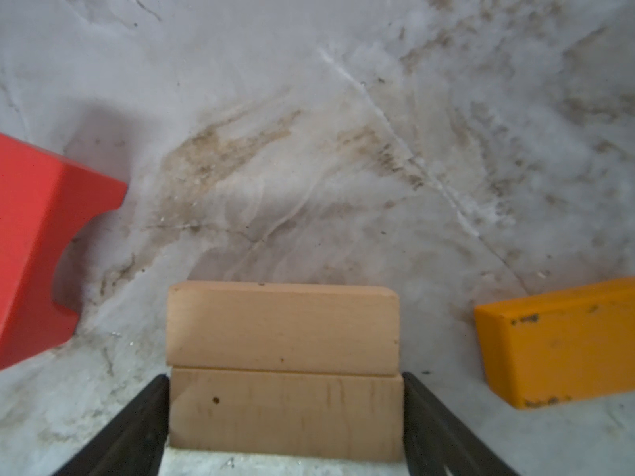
Query: If the photo were rotated 180 degrees, would the red block at (24, 199) be to the left or right of the plain tan block at (235, 410)?
Result: right
Query: If this image were rotated 180 degrees, on which side of the plain tan block at (235, 410) would the red block at (24, 199) be, right or left?
Result: right
Query: Suppose you tipped the photo onto its side so its top edge faced right. Which of the plain tan block at (235, 410) or the red block at (24, 199) would sit nearer the left edge?
Result: the plain tan block
